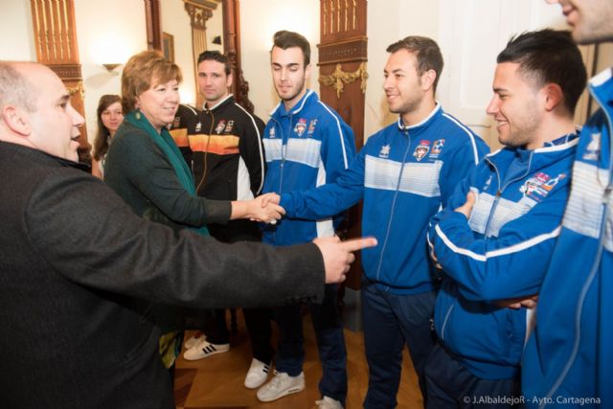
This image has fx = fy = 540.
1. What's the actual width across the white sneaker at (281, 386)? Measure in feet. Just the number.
0.4
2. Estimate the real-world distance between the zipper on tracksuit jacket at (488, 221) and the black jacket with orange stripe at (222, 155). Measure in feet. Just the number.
5.0
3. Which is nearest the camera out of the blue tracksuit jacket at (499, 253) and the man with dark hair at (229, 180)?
blue tracksuit jacket
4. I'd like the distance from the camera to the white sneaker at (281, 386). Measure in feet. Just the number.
8.3
